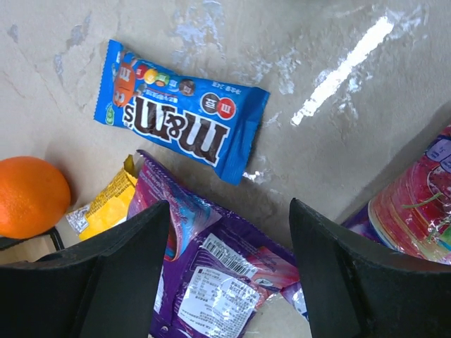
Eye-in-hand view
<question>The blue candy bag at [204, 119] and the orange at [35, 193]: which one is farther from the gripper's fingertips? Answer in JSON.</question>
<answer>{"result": "orange"}</answer>
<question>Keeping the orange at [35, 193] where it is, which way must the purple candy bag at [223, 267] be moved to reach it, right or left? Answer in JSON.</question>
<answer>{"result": "left"}</answer>
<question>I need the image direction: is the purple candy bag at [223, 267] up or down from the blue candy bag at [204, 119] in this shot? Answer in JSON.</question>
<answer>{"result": "down"}</answer>
